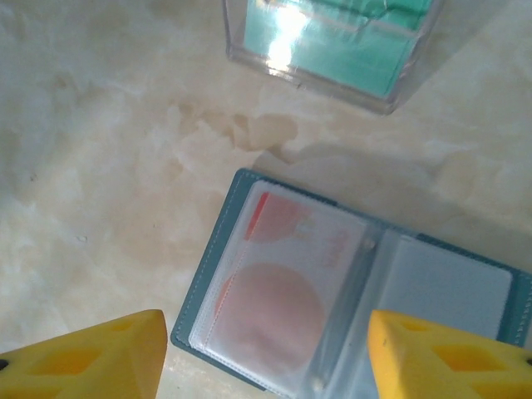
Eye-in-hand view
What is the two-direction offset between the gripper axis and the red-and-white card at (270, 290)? Right: 0.002 metres, down: 0.039 metres
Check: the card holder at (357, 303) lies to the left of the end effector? No
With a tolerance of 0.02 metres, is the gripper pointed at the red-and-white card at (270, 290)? No
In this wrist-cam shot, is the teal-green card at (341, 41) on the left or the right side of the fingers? Right
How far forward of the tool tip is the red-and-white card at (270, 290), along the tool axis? 0.060 metres
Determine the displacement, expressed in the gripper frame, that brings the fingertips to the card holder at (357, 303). Right: 0.044 metres, down: 0.041 metres, forward: 0.053 metres
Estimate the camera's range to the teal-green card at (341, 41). 0.164 metres
